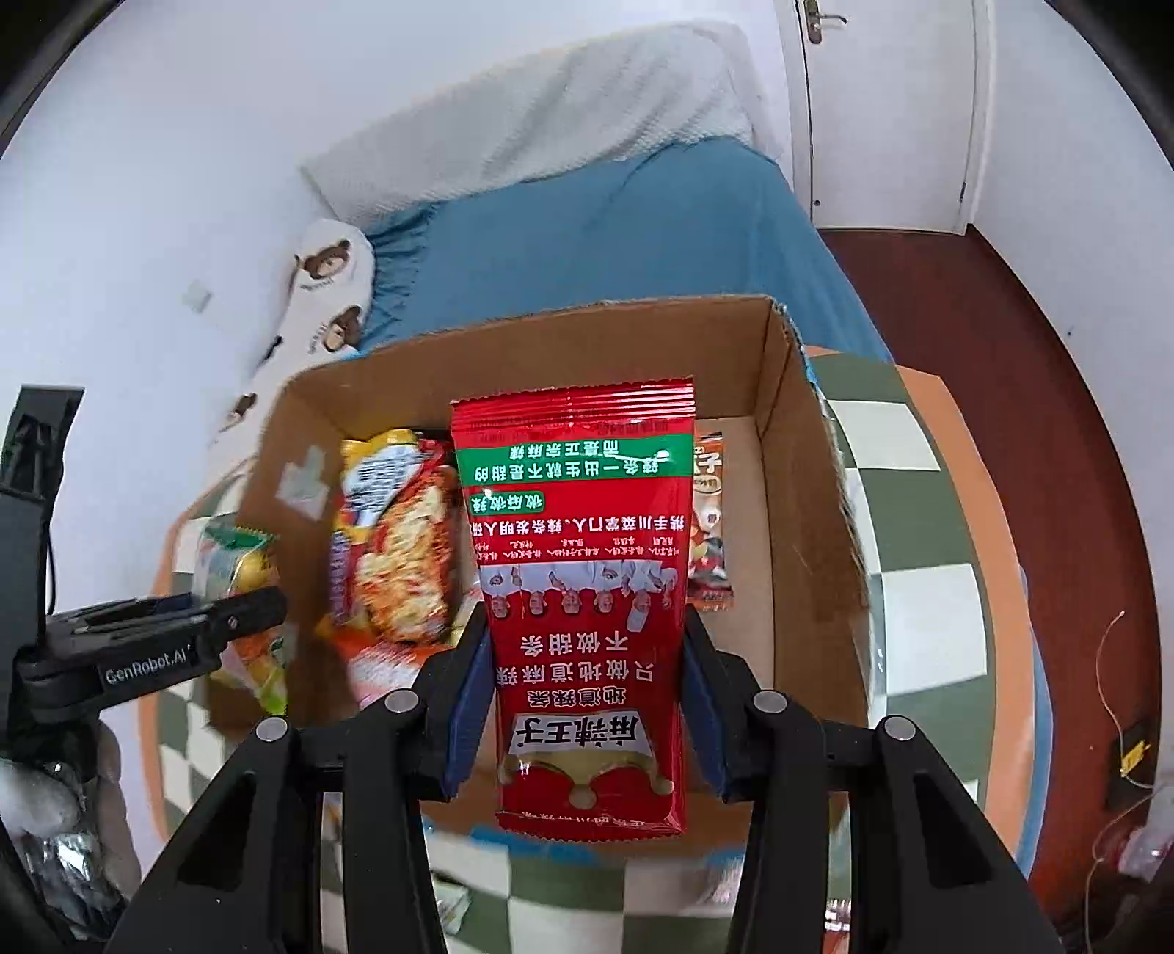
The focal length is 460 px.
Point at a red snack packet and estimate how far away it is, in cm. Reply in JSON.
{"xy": [584, 580], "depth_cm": 9.8}
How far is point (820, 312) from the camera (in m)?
0.673
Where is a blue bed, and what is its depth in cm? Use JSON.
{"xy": [588, 235], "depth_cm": 97.8}
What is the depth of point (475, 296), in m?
0.999
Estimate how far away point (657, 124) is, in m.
1.039
